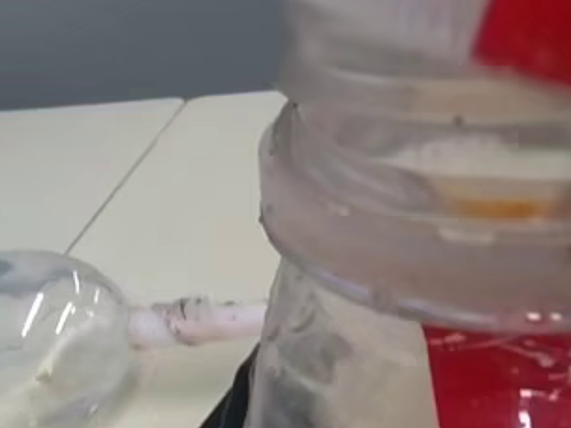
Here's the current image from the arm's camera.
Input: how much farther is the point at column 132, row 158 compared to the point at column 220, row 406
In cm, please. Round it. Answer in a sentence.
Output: My estimate is 49 cm.
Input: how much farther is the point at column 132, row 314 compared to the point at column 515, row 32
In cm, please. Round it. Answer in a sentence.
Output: My estimate is 22 cm.
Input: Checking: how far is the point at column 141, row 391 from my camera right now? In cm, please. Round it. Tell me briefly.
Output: Looks like 30 cm.
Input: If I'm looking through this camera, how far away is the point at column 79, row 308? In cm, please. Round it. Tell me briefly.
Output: Approximately 30 cm.
